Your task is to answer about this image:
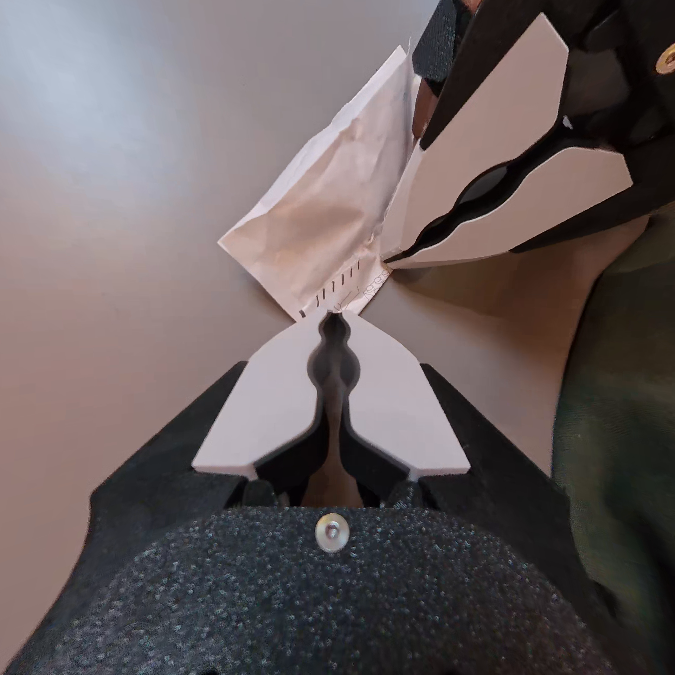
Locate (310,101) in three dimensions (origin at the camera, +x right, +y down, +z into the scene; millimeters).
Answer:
(-14, -122, 147)

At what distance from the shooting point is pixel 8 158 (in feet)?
0.35

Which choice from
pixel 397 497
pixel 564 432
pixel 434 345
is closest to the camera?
pixel 397 497

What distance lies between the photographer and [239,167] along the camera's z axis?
0.13 m

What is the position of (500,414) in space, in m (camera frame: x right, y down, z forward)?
(0.102, 0.048, 0.177)

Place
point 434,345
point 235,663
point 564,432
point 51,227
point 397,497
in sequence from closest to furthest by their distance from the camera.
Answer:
point 235,663
point 397,497
point 51,227
point 434,345
point 564,432

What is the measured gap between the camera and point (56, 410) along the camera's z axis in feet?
0.35

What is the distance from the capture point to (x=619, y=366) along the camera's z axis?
177 mm

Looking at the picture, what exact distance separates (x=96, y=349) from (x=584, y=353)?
0.28 meters

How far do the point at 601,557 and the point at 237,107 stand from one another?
317 mm

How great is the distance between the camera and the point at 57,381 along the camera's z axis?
0.356 ft

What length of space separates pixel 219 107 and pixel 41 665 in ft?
0.59

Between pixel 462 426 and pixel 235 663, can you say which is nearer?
pixel 235 663

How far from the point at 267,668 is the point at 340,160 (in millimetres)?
142

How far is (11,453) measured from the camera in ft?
0.34

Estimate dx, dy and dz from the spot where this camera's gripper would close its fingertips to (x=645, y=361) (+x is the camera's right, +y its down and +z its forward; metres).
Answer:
(0.185, 0.024, 0.026)

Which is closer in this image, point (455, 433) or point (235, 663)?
point (235, 663)

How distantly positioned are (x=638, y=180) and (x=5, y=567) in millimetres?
258

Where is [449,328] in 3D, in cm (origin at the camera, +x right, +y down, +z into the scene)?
(6.6, -0.5, 16.8)

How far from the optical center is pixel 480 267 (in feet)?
0.58

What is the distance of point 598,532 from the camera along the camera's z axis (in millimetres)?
170

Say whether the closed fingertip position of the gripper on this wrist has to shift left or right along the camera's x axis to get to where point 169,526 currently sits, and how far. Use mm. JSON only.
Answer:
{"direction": "left", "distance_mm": 30}

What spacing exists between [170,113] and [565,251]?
0.25 meters

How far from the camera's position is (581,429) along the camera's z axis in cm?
18.4

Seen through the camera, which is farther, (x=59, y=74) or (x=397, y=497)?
(x=59, y=74)

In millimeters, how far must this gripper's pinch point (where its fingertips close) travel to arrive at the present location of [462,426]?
84

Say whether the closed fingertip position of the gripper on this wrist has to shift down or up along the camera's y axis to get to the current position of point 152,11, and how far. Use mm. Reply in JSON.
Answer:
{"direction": "up", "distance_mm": 134}
